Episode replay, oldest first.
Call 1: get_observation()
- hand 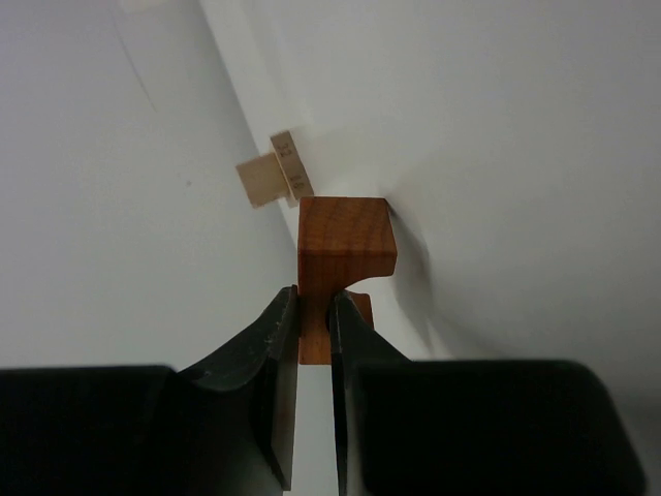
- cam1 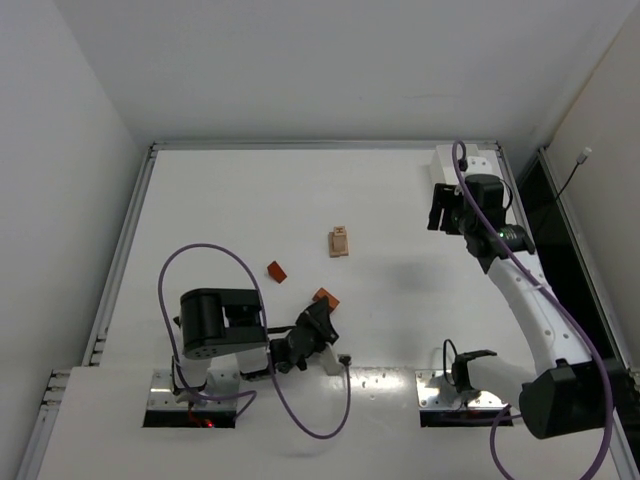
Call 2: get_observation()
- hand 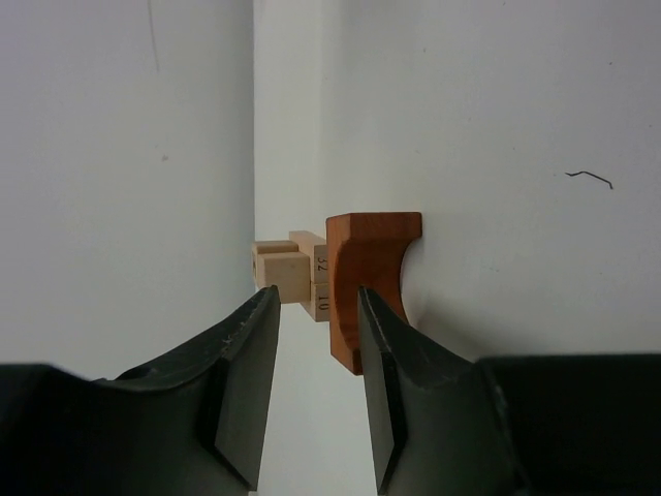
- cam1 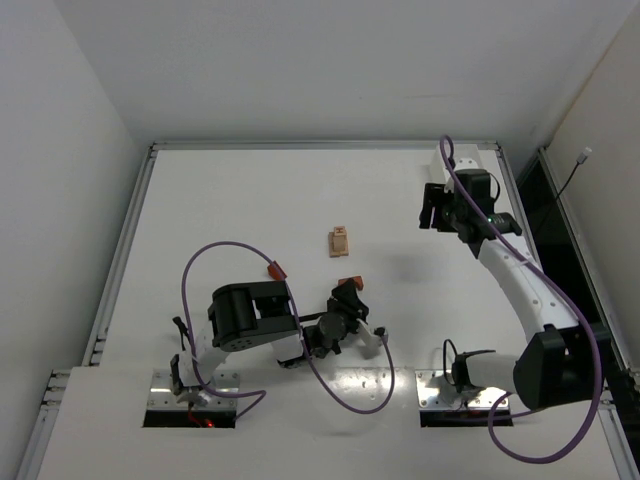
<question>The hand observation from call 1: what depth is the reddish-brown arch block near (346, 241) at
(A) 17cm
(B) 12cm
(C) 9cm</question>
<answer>B</answer>
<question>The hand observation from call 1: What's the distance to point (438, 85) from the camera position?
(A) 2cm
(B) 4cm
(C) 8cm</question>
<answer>C</answer>
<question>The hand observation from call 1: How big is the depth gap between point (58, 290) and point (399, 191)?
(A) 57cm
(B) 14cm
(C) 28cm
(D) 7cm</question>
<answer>A</answer>
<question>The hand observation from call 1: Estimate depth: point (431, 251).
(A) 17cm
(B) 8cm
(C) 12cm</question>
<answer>C</answer>
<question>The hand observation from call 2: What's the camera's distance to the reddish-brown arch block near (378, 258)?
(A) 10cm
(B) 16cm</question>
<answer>B</answer>
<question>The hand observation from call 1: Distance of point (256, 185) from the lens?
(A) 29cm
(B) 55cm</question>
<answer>A</answer>
